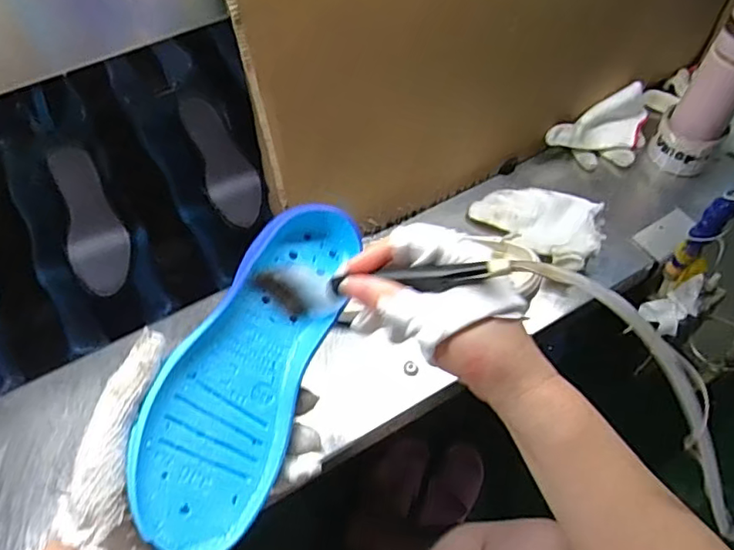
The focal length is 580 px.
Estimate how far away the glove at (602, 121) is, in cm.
79.5
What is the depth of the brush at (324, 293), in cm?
34.6
